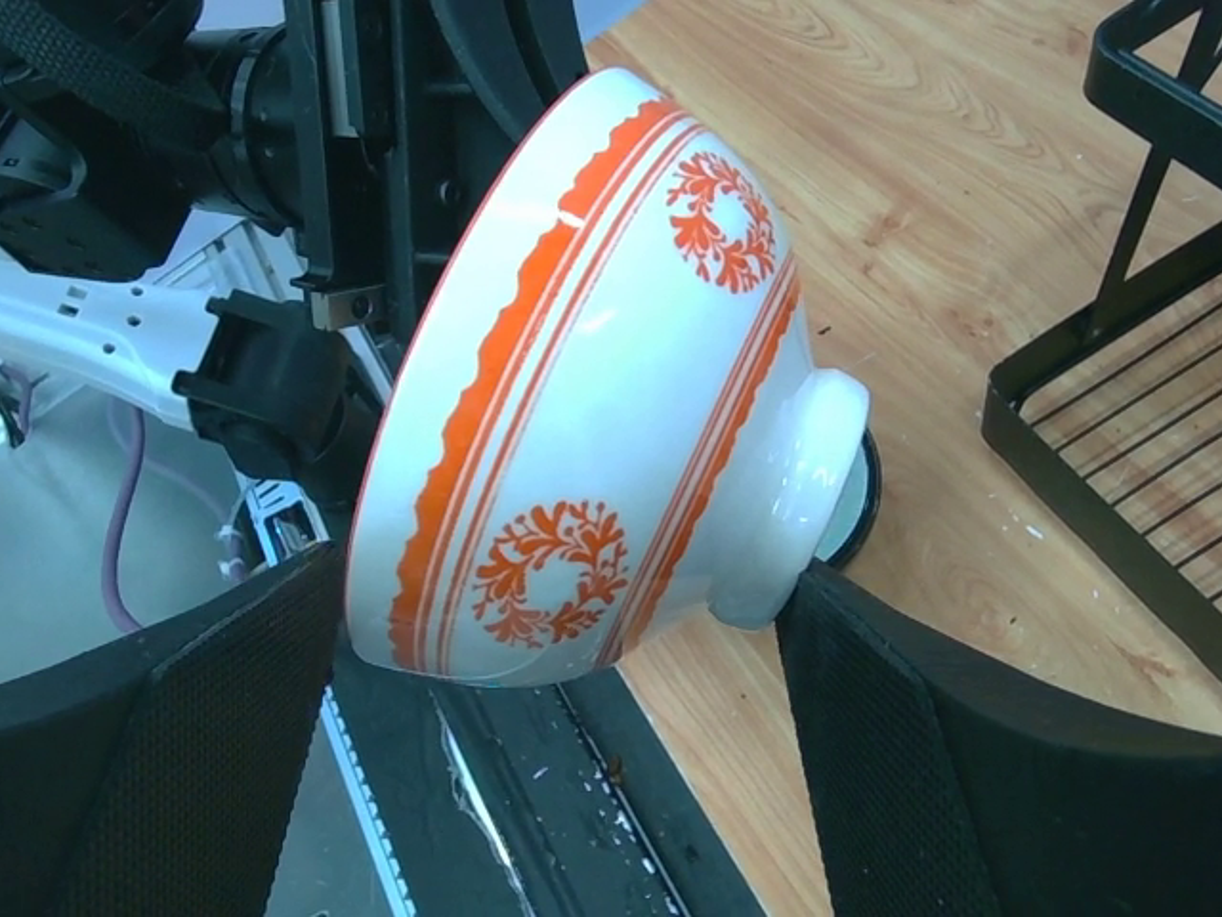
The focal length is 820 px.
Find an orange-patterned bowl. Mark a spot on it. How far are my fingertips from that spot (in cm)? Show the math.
Where the fingertips would meet: pixel (555, 562), depth ≈ 14.9 cm
Orange-patterned bowl: pixel (621, 434), depth ≈ 11.0 cm
Forward = object depth - fingertip depth = 11.0 - 14.9 = -3.9 cm
Right of the fingertips ≈ 1.0 cm
Down from the fingertips ≈ -2.2 cm
Total distance = sqrt(forward^2 + right^2 + down^2) = sqrt((-3.9)^2 + 1.0^2 + (-2.2)^2) = 4.6 cm
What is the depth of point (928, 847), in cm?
8.2
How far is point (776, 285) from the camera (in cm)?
12.4
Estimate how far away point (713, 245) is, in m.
0.116
